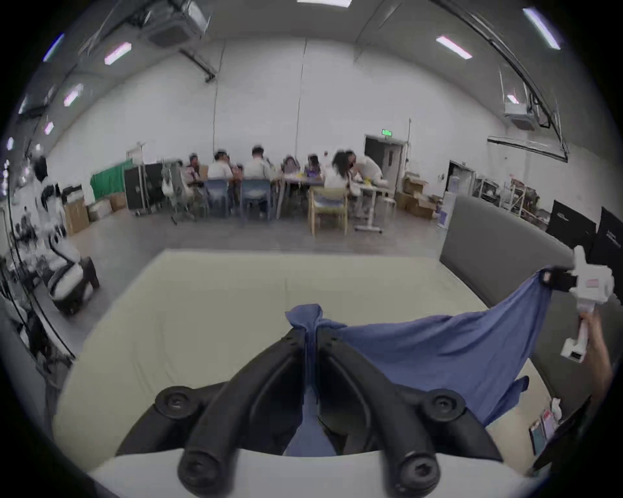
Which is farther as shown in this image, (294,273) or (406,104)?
(406,104)

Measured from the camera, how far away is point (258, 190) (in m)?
2.611

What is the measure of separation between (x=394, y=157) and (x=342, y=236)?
4663 millimetres

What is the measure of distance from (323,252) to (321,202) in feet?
2.663

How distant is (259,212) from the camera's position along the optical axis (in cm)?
336.5

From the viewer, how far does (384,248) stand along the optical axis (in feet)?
8.164

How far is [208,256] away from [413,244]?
288.0cm

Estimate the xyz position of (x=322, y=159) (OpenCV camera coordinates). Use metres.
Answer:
(0.305, -2.700, 5.049)

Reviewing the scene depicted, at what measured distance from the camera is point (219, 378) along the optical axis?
0.413 meters

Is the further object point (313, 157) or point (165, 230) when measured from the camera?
point (313, 157)

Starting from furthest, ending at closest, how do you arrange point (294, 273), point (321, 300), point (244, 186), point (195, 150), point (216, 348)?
point (195, 150) > point (244, 186) > point (294, 273) > point (321, 300) > point (216, 348)

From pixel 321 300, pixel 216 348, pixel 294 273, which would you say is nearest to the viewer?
pixel 216 348

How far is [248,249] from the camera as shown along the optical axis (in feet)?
7.138

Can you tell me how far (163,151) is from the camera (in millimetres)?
4207

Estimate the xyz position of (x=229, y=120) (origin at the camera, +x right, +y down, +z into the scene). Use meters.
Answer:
(-2.407, -3.801, 4.194)

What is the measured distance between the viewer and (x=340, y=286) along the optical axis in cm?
86.8

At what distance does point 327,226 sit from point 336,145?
3240 mm

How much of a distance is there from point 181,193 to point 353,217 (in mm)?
3400

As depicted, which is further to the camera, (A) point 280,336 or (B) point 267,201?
(B) point 267,201

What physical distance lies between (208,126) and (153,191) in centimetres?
252.6

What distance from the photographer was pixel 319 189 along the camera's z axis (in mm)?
2496

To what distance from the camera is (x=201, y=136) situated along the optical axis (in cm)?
426.5

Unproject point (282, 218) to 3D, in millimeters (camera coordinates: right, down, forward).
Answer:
(-544, -601, 3405)
